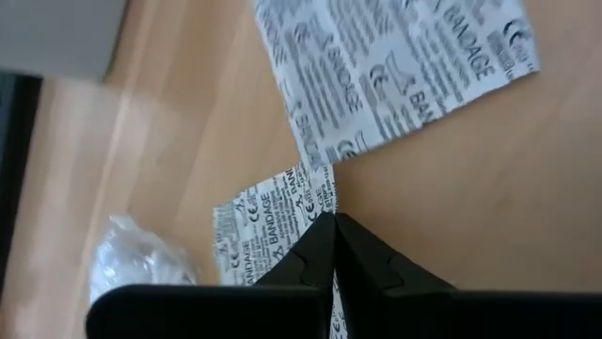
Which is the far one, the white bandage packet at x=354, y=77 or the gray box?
the gray box

